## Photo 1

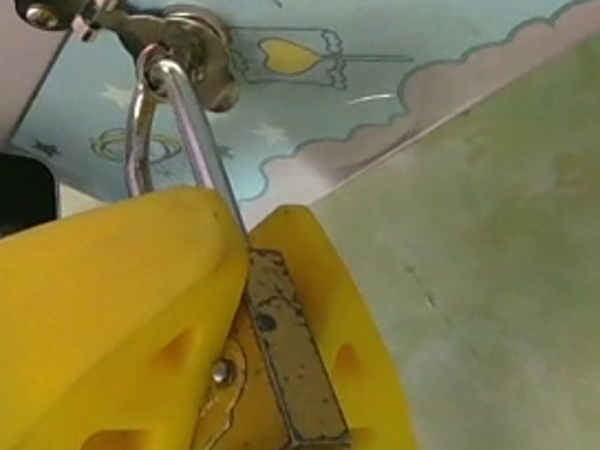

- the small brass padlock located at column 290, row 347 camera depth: 9 centimetres
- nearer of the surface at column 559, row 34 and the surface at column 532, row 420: The surface at column 559, row 34
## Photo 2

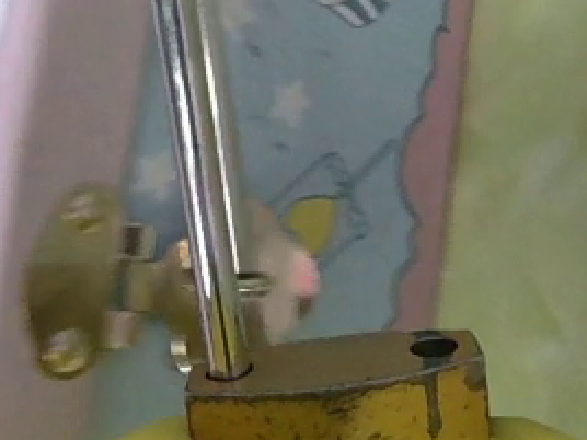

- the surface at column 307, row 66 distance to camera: 13 centimetres
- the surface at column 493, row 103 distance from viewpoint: 14 centimetres
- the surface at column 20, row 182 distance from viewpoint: 10 centimetres
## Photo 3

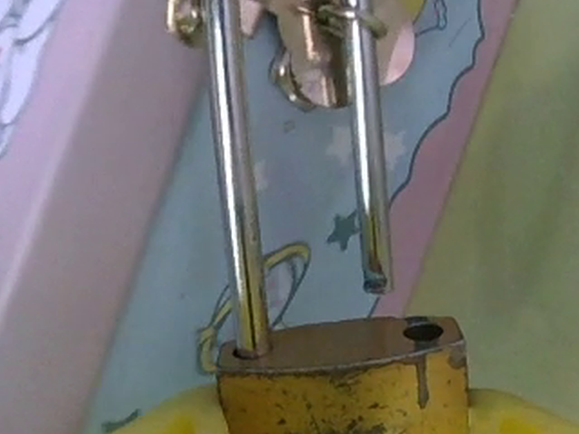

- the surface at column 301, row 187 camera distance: 10 centimetres
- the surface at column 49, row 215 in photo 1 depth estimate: 19 centimetres
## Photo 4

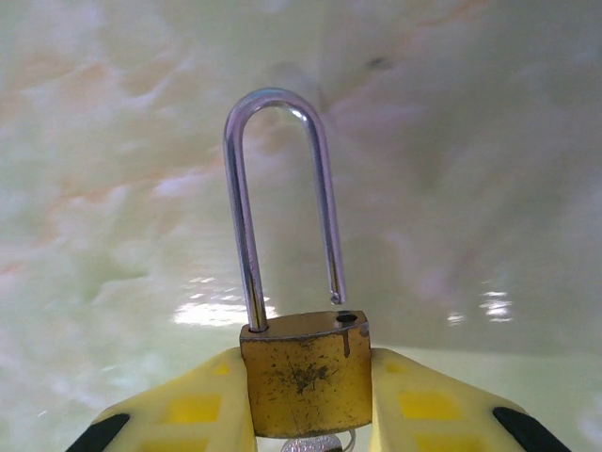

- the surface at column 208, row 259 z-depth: 11 centimetres
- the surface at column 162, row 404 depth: 7 centimetres
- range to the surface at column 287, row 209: 10 centimetres
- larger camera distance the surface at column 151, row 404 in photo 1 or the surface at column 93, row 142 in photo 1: The surface at column 93, row 142 in photo 1
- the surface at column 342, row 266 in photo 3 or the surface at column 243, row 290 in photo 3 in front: The surface at column 243, row 290 in photo 3
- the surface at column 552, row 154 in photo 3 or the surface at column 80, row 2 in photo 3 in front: The surface at column 80, row 2 in photo 3
